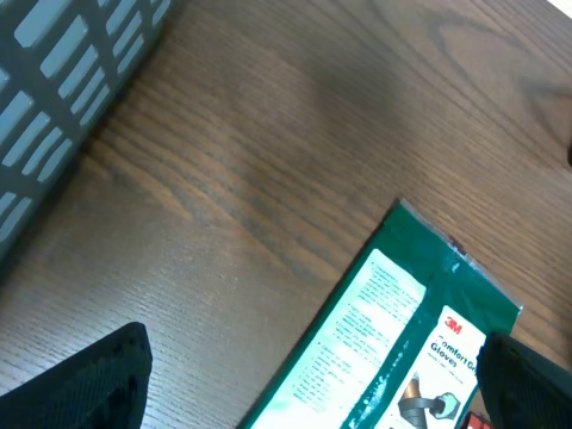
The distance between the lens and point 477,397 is 11.5 in.
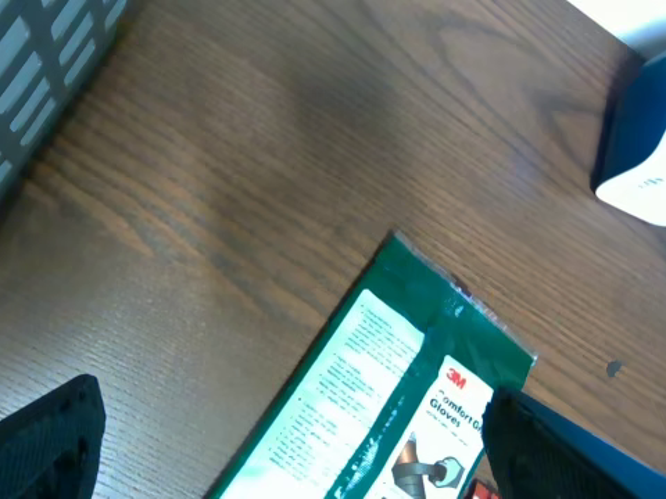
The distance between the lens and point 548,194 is 14.2 in.
